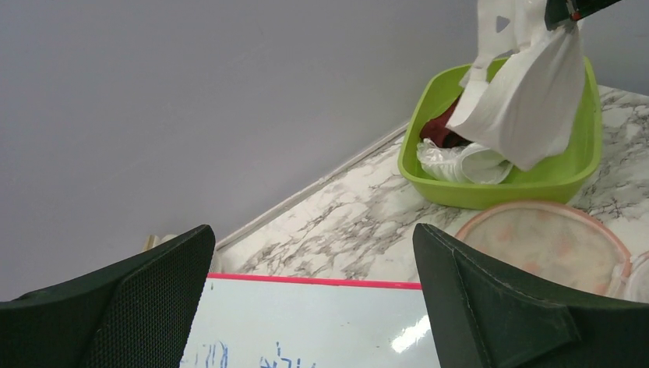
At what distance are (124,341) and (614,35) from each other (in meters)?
0.83

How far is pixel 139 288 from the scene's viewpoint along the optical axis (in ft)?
0.30

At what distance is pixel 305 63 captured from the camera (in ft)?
2.06

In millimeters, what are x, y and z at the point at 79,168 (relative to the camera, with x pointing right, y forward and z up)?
(-403, 556, 26)

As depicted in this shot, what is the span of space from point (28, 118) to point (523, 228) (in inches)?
29.03

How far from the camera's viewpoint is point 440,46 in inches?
28.80

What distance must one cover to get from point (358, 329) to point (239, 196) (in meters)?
0.45

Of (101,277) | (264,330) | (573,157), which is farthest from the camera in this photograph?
(573,157)

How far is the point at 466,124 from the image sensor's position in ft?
1.10

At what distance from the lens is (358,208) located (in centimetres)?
63.5

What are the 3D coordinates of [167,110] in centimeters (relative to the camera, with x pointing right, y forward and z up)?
(-26.4, 57.0, 12.3)

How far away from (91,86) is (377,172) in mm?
508

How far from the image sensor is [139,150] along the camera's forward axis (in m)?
0.58

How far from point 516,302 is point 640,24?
29.61 inches

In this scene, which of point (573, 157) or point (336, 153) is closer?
point (573, 157)

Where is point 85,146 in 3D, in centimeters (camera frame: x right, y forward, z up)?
(-38.5, 54.6, 6.1)

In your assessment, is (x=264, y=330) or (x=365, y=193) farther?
(x=365, y=193)

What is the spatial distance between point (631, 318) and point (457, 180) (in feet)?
1.63

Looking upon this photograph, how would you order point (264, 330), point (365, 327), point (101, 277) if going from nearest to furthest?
1. point (101, 277)
2. point (365, 327)
3. point (264, 330)

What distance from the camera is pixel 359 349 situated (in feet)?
0.99

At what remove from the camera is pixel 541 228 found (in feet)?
1.51

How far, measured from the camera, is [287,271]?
0.59 meters

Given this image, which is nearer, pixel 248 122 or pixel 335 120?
pixel 248 122
